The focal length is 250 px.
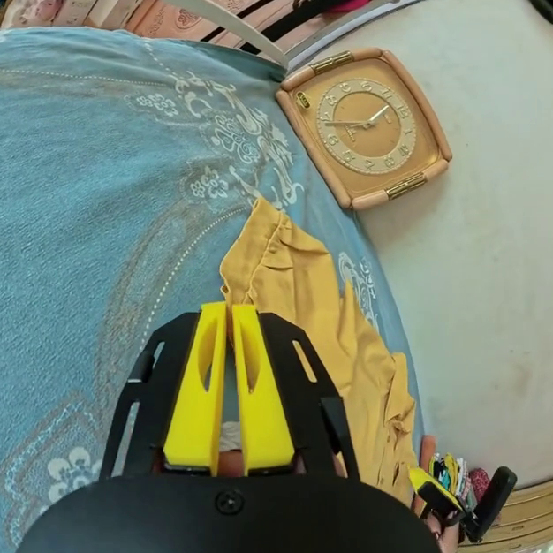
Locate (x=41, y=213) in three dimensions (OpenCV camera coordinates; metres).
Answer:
(-0.120, -0.040, 0.091)

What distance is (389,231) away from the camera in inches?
26.50

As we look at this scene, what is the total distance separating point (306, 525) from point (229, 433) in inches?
4.91

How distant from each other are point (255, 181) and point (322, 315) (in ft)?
0.560

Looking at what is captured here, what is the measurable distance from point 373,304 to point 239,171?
395 millimetres

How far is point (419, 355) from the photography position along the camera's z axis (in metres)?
0.759

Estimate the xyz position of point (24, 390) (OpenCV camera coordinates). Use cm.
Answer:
(-10.5, 4.5, 6.0)

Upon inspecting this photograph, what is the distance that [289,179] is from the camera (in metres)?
0.368

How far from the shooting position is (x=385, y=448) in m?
0.385

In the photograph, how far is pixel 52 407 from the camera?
6.8cm

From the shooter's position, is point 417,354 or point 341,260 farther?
point 417,354

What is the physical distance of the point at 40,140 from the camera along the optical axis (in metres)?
0.097

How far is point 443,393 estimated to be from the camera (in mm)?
781

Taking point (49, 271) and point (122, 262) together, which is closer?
point (49, 271)

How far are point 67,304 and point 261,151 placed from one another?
30.7cm

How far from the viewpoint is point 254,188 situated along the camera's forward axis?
27.5 cm

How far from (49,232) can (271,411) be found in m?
0.135

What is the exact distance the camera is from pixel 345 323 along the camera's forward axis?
302 millimetres

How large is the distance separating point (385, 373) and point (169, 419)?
46.8 cm

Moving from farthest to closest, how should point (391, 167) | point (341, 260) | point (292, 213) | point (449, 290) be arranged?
point (449, 290) > point (391, 167) > point (341, 260) > point (292, 213)

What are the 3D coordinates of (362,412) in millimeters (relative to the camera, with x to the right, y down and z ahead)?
(135, 192, 321)

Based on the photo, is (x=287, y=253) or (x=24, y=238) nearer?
(x=24, y=238)

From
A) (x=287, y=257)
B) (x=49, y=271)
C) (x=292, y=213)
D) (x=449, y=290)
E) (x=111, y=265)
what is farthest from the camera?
(x=449, y=290)
